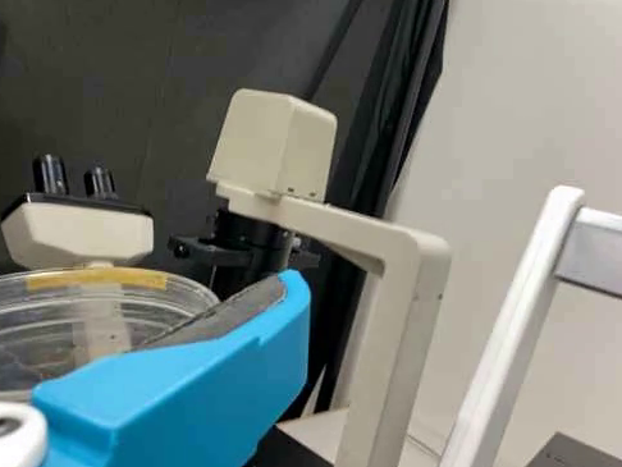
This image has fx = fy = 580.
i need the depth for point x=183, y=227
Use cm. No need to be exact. 82 cm
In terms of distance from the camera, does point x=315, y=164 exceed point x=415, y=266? yes
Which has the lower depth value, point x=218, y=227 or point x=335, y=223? point x=335, y=223
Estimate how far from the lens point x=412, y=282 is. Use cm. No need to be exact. 31 cm
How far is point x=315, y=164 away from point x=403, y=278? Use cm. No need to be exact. 11 cm
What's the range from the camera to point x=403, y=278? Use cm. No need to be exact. 31 cm
